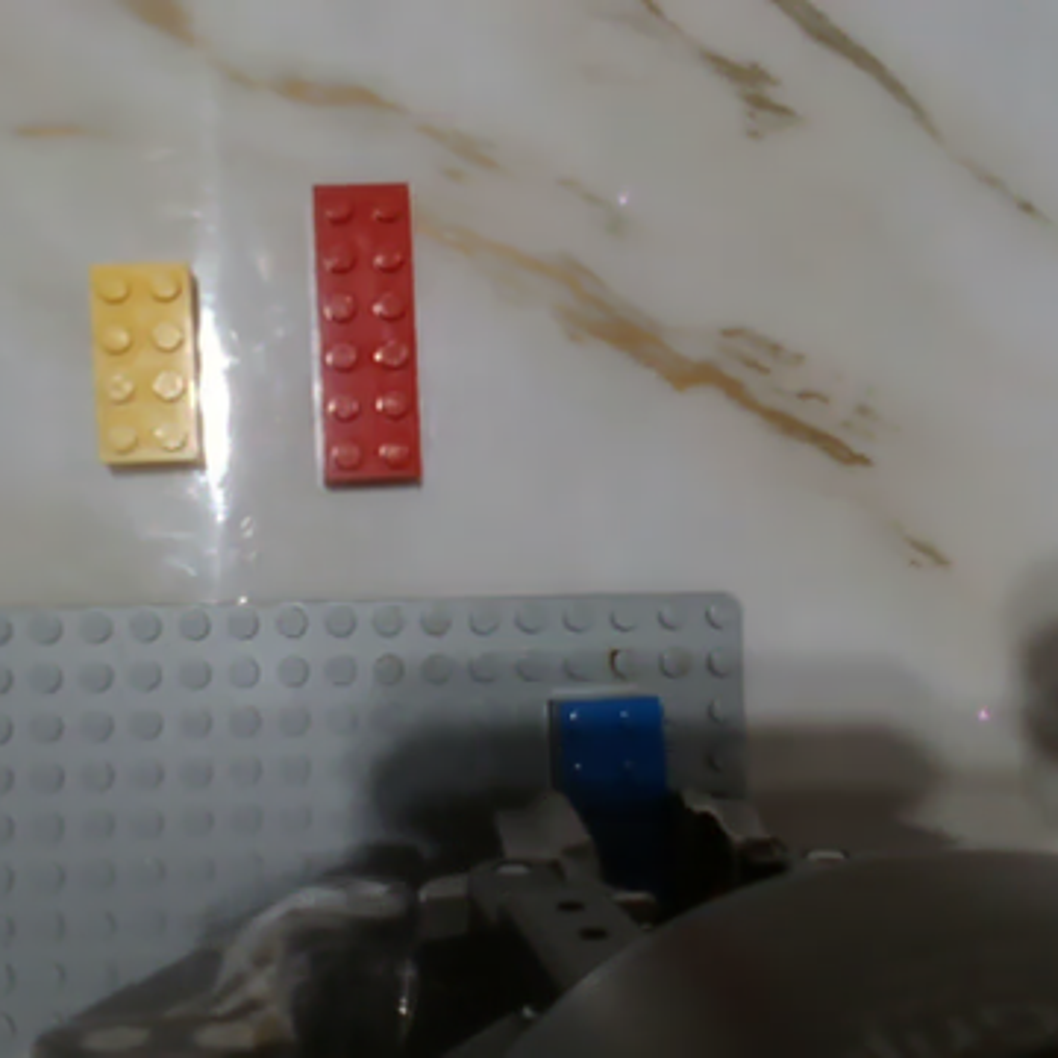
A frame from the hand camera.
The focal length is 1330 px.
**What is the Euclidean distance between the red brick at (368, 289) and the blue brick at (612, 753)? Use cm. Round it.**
It comes to 8 cm.

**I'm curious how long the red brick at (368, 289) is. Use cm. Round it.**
That's around 5 cm.

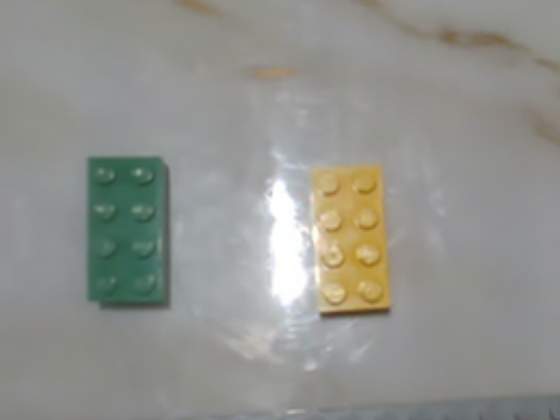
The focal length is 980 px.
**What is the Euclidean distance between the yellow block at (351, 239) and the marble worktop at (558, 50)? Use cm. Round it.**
It comes to 7 cm.

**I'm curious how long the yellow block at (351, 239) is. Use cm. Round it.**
That's around 3 cm.

